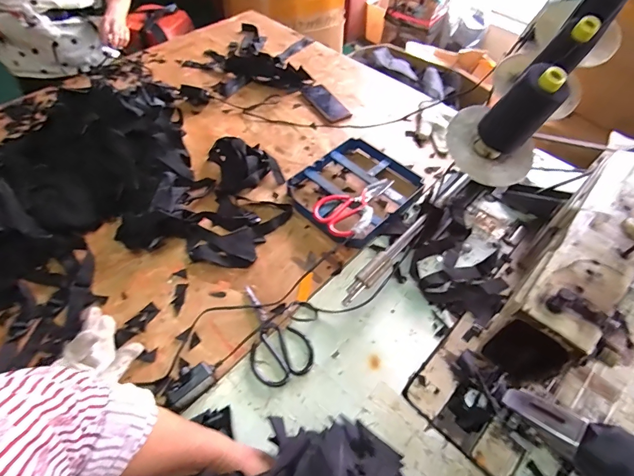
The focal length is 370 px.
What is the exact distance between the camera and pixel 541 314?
41.4 centimetres

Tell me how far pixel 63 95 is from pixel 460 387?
97.2 cm

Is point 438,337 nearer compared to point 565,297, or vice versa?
point 565,297

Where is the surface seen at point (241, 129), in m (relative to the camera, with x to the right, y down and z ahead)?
(-0.203, -0.291, 0.983)

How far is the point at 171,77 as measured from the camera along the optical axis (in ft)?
3.67

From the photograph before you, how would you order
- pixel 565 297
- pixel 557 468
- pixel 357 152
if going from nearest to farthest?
pixel 565 297 < pixel 557 468 < pixel 357 152

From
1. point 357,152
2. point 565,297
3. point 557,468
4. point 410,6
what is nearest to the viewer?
point 565,297

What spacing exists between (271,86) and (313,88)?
123 millimetres

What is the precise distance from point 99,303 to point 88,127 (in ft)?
1.24

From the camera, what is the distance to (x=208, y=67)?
3.782 ft

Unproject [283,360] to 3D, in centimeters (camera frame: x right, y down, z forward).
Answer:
(-5.6, 20.2, 60.3)

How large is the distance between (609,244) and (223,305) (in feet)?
1.95

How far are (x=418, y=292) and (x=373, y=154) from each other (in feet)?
1.30

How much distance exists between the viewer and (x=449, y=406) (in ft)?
1.91

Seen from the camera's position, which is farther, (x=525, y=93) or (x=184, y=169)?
(x=184, y=169)

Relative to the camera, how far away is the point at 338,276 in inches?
27.96

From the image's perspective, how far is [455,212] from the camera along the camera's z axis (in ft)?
2.58

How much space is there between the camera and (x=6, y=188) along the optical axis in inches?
28.46

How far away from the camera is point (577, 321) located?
40.7 cm

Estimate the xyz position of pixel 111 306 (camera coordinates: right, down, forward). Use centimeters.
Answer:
(-37.0, 12.4, 66.3)

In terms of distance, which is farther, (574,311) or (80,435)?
(574,311)

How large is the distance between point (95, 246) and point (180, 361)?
32.6cm

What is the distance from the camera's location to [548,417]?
551 millimetres
